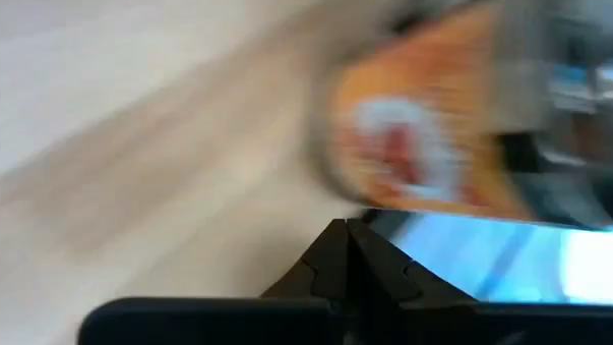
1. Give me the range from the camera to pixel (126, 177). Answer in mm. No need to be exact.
Approximately 111 mm
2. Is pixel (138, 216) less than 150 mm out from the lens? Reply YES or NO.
YES
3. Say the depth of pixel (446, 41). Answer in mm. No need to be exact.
Approximately 107 mm
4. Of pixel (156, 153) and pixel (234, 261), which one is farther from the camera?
Pixel (234, 261)
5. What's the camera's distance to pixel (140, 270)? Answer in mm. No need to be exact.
Approximately 116 mm
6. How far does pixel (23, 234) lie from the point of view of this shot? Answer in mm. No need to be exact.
Approximately 97 mm
